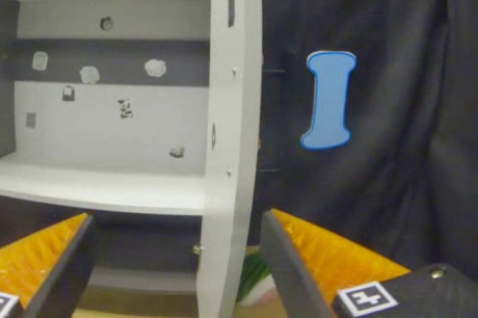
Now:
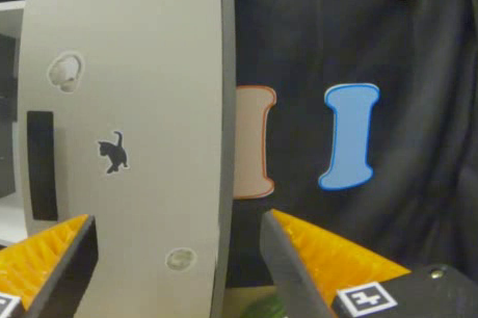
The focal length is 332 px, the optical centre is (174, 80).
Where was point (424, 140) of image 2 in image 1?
[397, 108]
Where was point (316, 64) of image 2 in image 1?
[299, 32]
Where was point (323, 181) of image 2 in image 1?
[305, 140]
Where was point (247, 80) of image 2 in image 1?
hidden
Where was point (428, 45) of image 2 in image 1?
[402, 21]
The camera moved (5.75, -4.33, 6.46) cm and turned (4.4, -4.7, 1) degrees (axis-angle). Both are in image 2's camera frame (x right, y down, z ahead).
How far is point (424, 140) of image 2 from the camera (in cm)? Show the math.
In image 1: (397, 108)
Lens distortion: too large to triangulate
Estimated depth ~ 71.6 cm
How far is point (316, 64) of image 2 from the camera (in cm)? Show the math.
In image 1: (299, 32)
Lens distortion: too large to triangulate
Estimated depth ~ 76.5 cm
